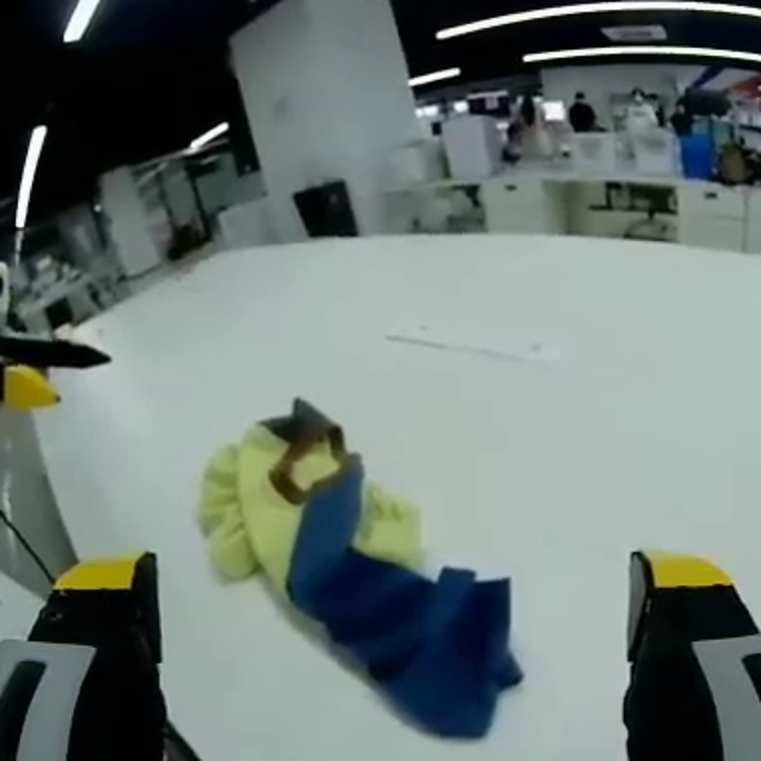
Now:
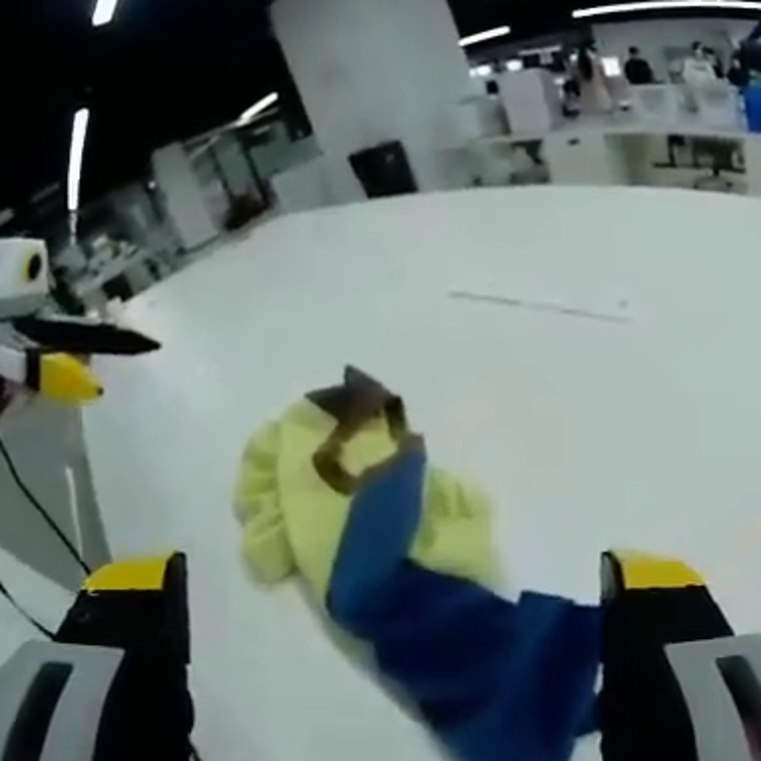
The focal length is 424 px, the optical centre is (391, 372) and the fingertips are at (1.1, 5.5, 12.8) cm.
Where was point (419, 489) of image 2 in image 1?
[359, 498]
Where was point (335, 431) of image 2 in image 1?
[287, 453]
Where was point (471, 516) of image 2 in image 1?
[400, 518]
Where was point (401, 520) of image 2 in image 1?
[344, 522]
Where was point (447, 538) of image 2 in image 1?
[381, 533]
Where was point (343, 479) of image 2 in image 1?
[295, 492]
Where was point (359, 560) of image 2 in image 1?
[313, 552]
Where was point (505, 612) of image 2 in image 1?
[429, 588]
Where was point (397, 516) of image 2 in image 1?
[341, 519]
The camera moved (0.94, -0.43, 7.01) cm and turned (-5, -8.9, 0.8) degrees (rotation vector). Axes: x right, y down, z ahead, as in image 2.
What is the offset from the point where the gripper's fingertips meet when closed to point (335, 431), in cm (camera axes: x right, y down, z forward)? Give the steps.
In image 1: (287, 453)
Lens distortion: too large to triangulate
Depth by eye: about 36.6 cm
Right of the camera = (x - centre x) * depth / focal length = (335 - 391) * 36.6 / 424 = -4.8 cm
Down from the camera = (y - centre y) * depth / focal length = (431 - 372) * 36.6 / 424 = 5.1 cm
From the fingertips = (right, down, depth) - fingertips = (-4.8, 5.1, 36.6) - (1.1, 5.5, 12.8) = (-5.9, -0.4, 23.8) cm
Between the fingers? no
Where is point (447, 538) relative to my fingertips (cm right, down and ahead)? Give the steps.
In image 1: (381, 533)
Lens distortion: small
With the camera's turn undone = (381, 533) rotated by (5, 8.9, -0.8) degrees = (449, 493)
Shift in y = 493 - 538 = -45 px
Pixels from centre = 493 - 372 = 121 px
Depth = (focal length * move down - pixels from centre * move ahead) / shift = (424 * (-0.43) - 121 * 7.01) / (-45) = (-182.32 - 848.21) / (-45) = -1030.53 / (-45) = 22.9 cm
Right of the camera: about 3.2 cm
Down from the camera: about 9.6 cm
From the fingertips = (right, down, depth) - fingertips = (3.2, 9.6, 22.9) - (1.1, 5.5, 12.8) = (2.1, 4.1, 10.1) cm
Between the fingers? no
